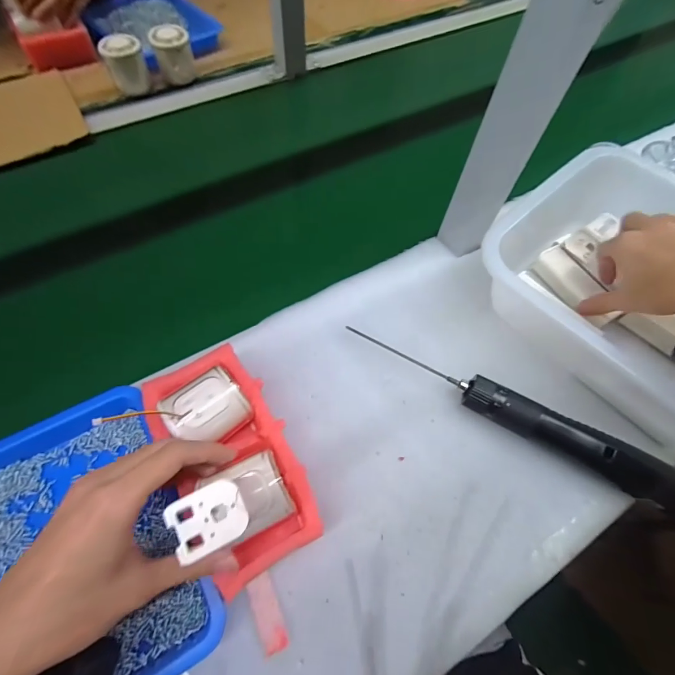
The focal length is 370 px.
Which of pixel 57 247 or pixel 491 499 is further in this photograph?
pixel 57 247

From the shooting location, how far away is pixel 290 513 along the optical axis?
0.274 meters

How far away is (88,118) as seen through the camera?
1.761ft

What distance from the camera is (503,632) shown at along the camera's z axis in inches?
18.75

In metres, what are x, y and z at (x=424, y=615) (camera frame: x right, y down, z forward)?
(0.068, 0.216, 0.291)

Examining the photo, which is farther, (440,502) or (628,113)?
(628,113)

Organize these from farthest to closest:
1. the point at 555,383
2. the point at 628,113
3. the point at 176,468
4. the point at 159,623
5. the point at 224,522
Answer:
the point at 628,113
the point at 555,383
the point at 159,623
the point at 176,468
the point at 224,522

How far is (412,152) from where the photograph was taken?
0.638m

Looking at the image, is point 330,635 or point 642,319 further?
point 642,319

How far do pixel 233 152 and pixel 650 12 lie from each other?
78.65 inches

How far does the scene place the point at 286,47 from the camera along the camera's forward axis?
0.588m

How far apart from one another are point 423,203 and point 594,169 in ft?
0.975

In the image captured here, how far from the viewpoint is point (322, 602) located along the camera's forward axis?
0.291 metres

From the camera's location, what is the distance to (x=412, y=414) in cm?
36.5

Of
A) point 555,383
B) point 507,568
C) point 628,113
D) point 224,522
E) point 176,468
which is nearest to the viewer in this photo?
point 224,522

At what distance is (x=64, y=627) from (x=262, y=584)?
0.454 feet

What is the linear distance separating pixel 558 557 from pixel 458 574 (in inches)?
3.42

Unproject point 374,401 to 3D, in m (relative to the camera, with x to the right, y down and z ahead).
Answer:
(0.037, 0.063, 0.372)

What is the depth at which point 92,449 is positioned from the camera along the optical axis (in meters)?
0.333

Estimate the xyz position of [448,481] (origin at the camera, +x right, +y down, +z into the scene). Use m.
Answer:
(0.099, 0.129, 0.337)

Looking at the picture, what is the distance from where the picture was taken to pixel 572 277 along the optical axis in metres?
0.419

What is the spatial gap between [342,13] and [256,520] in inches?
34.93

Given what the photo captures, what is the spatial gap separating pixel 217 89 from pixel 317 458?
626 millimetres
